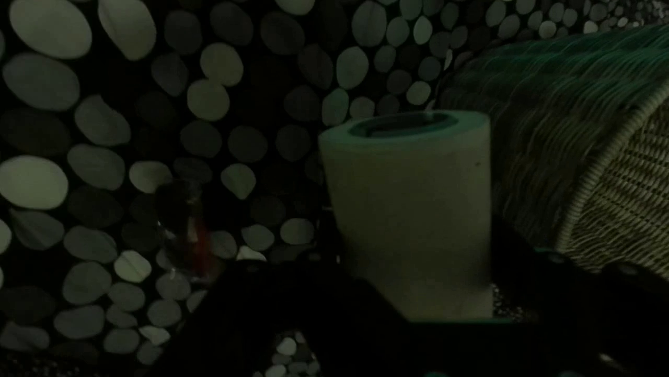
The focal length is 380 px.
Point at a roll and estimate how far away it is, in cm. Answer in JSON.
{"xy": [407, 160], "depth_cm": 12.0}
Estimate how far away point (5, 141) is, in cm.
34.8
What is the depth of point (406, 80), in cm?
44.0
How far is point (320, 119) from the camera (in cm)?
42.8
